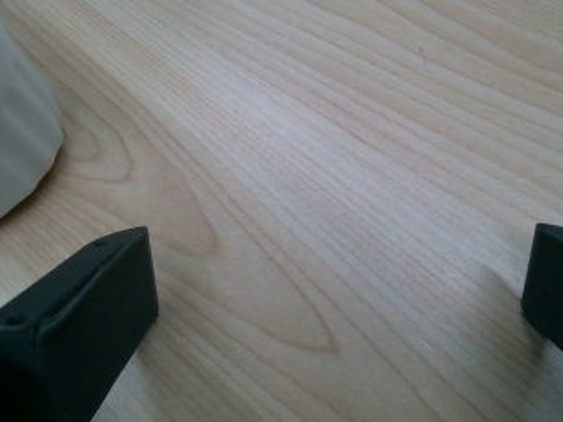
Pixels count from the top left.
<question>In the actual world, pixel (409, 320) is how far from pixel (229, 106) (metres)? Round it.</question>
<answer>Just about 0.09 m.</answer>
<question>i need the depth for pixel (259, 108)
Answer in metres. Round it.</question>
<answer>0.14 m.</answer>
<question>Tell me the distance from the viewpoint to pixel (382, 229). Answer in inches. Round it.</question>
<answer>The depth is 5 in.</answer>
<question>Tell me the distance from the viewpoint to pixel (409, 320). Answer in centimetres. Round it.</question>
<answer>Somewhere near 11 cm.</answer>
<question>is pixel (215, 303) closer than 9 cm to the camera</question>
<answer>No.</answer>
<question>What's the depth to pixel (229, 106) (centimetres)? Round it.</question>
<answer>Approximately 14 cm.</answer>
